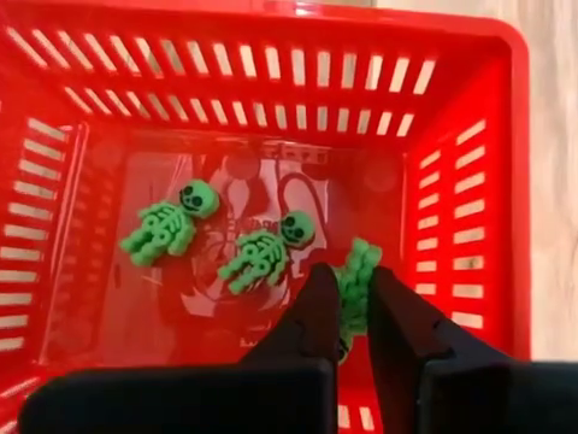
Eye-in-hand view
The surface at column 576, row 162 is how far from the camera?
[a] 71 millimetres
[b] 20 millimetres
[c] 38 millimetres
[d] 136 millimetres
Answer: d
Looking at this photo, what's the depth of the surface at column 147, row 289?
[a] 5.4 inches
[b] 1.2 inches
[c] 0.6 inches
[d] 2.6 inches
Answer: a
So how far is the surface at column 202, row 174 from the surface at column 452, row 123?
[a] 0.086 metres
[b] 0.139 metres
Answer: a
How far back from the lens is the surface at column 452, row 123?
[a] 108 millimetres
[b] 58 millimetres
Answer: a
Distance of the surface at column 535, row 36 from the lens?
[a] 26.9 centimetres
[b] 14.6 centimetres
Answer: b
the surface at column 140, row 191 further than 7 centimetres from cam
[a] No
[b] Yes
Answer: b
